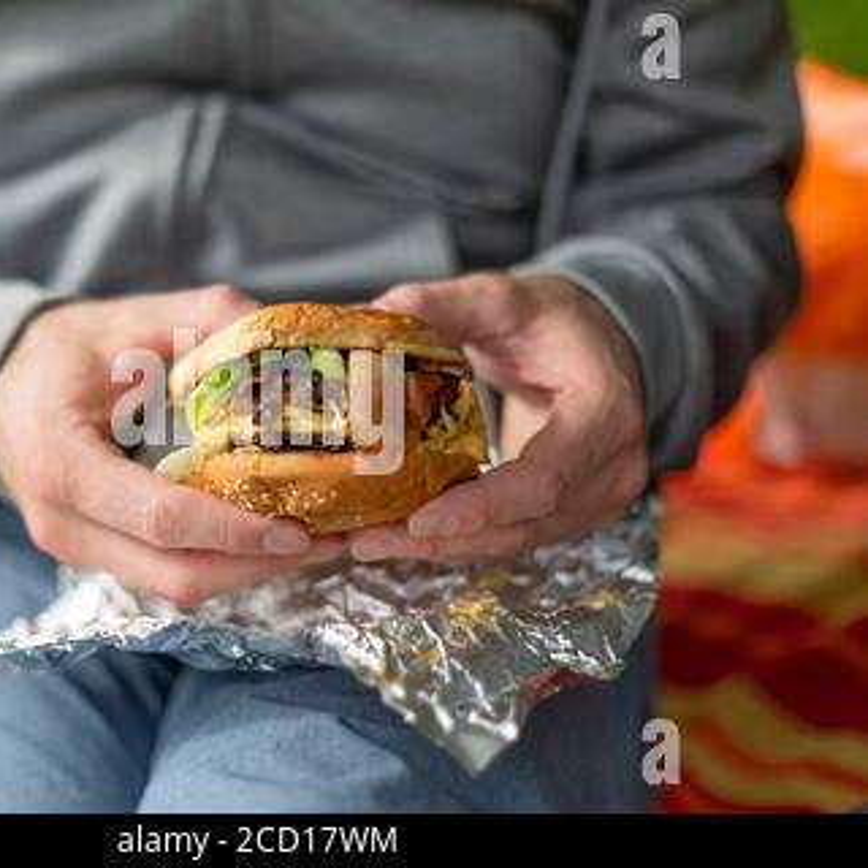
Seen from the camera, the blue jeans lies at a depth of 1.126 m.
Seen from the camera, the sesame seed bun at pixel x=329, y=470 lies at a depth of 1.017 m.
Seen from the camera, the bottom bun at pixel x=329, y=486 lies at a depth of 1.019 m.
